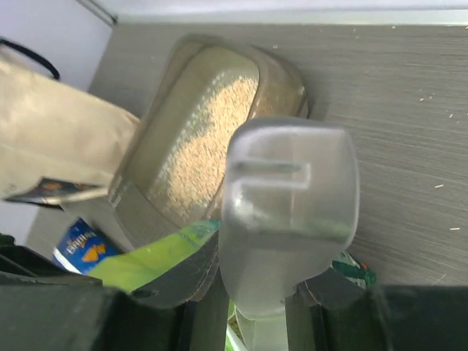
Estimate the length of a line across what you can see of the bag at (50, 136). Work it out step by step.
Physical size ≈ 22.3 cm
Opposite edges: (23, 201), (71, 87)
Size in the image = sqrt((71 - 23)^2 + (201 - 87)^2) = 124 px
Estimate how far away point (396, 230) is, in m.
0.39
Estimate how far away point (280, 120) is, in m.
0.08
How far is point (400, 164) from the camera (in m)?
0.40
